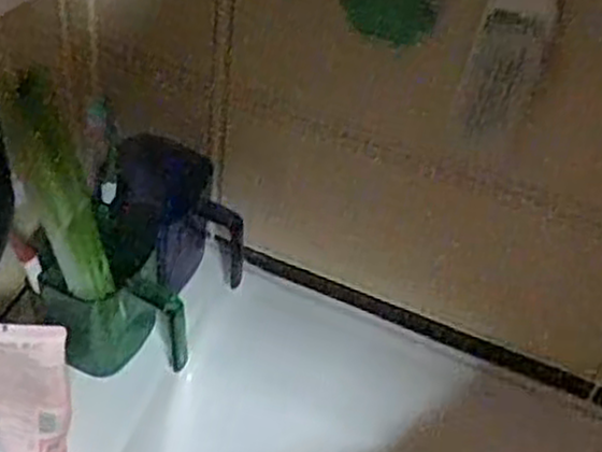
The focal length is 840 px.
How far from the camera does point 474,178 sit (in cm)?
51.5

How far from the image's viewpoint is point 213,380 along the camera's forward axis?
1.998 feet

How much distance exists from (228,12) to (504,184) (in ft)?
0.68

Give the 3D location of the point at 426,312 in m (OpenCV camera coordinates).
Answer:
(0.090, 0.062, 0.620)

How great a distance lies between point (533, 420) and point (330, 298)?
0.17m

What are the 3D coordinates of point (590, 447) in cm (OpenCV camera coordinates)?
(20.0, 15.2, 60.6)

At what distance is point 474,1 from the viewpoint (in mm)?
411

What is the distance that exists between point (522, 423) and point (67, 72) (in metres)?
0.40

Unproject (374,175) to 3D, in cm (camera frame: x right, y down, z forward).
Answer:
(4.7, -3.2, 53.8)

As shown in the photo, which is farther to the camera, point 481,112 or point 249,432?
point 249,432

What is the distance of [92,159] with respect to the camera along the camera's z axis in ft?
1.86

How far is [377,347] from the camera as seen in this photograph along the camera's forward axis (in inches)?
25.07

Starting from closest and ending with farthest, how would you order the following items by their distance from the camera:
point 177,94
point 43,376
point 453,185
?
point 43,376 → point 453,185 → point 177,94

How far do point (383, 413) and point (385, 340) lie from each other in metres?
0.05

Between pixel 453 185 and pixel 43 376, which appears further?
pixel 453 185

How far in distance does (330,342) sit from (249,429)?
0.09 meters

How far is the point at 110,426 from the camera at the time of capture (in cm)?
58.9

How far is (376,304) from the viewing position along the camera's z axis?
64.8cm

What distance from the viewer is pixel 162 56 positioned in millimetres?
570

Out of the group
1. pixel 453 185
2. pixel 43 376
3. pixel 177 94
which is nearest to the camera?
pixel 43 376

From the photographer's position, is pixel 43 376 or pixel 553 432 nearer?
pixel 43 376

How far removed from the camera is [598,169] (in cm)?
48.1

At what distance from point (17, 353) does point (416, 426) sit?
30.1 centimetres
